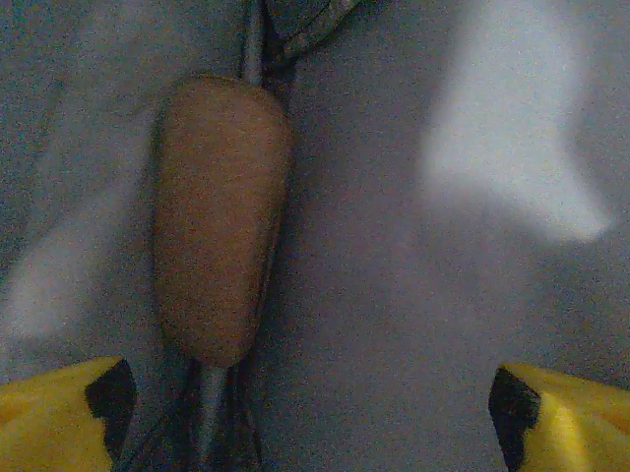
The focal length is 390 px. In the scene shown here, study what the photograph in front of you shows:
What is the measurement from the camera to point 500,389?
0.090 metres

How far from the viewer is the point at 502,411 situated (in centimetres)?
9.0

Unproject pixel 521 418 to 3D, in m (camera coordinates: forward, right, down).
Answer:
(0.082, 0.045, 0.038)

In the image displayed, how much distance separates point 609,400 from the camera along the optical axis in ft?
0.234

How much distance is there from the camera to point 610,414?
0.069m

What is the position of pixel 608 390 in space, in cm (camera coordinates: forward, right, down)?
(7.5, 5.9, 3.0)

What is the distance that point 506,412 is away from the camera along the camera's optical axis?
88 millimetres

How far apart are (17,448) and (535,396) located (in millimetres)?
92

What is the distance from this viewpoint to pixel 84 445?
0.076 metres

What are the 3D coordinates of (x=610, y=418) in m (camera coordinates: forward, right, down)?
(0.068, 0.054, 0.032)

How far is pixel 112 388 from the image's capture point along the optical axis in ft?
0.280

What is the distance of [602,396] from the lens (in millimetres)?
73

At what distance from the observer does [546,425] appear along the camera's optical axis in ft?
0.242
